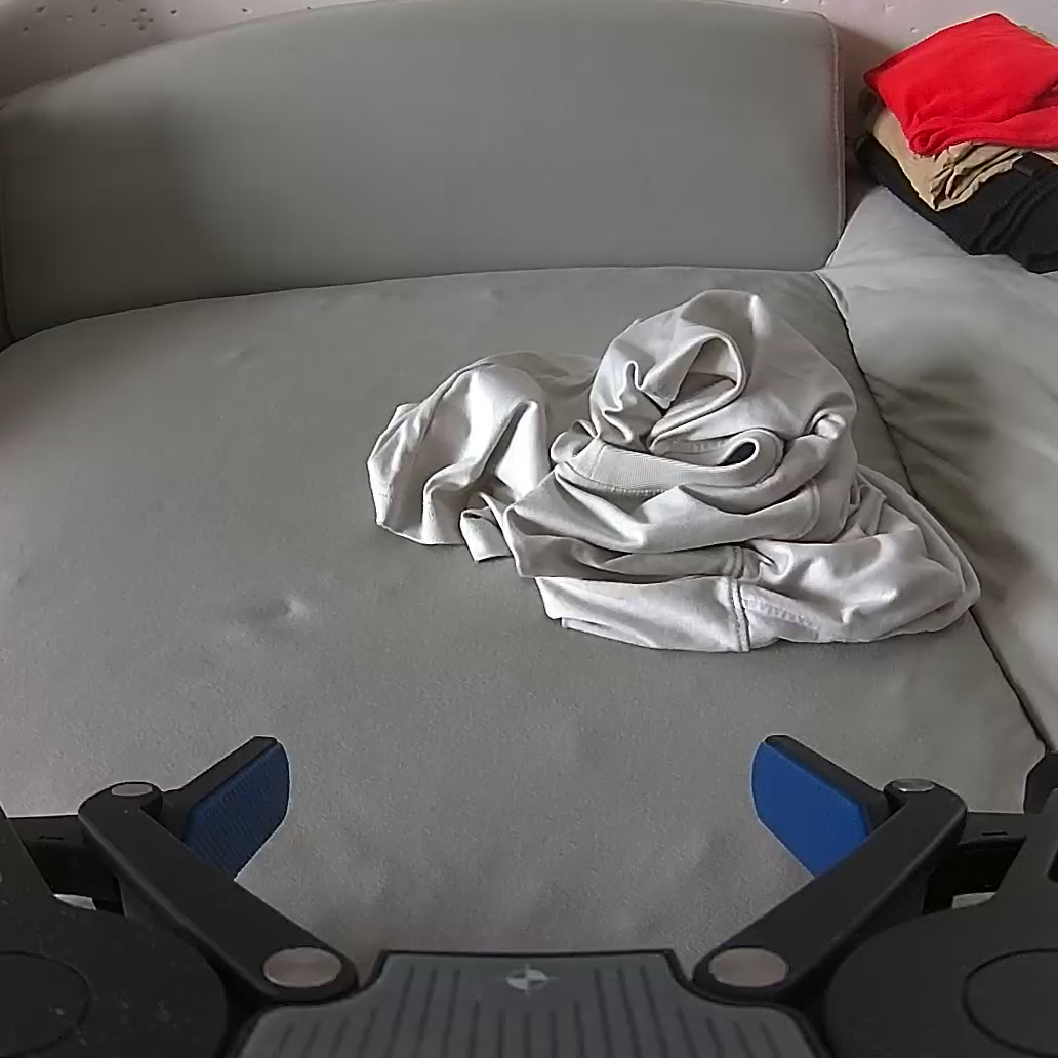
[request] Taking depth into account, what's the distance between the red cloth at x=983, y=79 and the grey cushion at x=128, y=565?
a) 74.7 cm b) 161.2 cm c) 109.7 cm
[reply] a
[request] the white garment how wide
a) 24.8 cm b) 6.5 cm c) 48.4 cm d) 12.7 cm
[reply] a
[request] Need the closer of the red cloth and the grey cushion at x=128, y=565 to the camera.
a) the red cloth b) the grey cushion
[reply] b
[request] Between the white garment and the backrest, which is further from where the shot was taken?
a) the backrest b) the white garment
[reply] a
